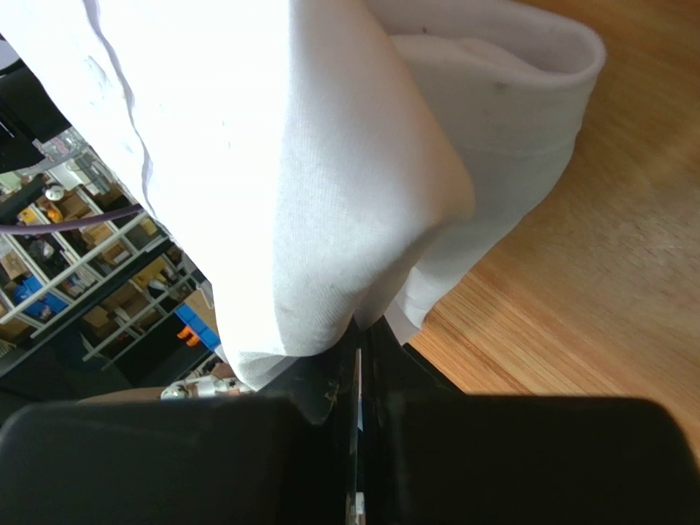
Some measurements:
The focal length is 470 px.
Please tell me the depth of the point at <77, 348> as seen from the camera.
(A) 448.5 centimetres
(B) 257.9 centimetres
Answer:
A
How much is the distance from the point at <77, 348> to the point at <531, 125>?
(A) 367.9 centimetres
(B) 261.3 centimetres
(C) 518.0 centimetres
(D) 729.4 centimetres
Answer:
C
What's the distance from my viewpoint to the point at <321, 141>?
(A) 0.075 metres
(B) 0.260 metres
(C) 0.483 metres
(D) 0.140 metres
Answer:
A
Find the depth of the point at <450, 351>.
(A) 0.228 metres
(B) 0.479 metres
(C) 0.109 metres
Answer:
A
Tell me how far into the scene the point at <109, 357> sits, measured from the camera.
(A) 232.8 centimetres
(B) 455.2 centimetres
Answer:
B
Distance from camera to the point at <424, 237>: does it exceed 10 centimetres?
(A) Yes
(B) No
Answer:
B
